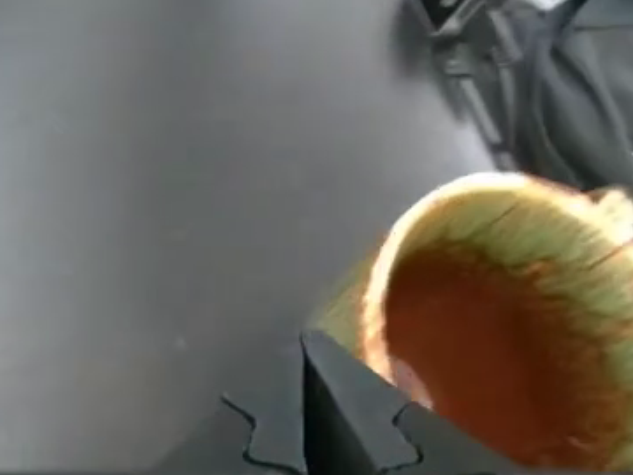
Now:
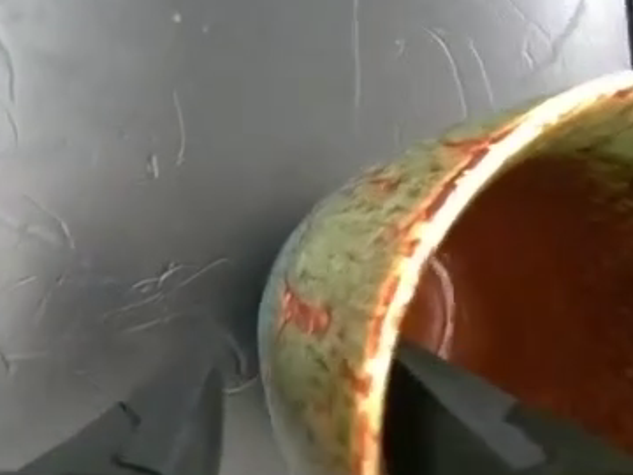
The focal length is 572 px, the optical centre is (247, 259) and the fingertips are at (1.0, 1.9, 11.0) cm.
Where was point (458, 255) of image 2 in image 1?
[410, 345]
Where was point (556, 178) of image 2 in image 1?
[435, 268]
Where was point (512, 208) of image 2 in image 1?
[425, 299]
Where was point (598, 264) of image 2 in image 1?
[490, 313]
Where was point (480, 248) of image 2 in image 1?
[422, 335]
